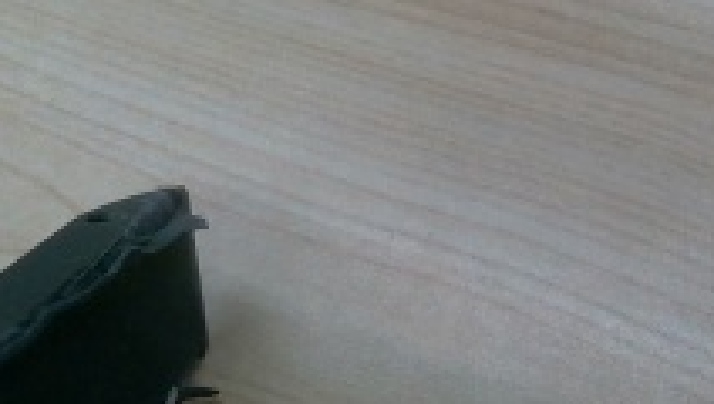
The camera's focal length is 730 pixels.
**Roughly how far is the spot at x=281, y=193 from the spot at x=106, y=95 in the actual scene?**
33 mm.

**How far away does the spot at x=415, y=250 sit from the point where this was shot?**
101 mm.

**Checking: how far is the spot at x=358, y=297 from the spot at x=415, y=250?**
10 mm.

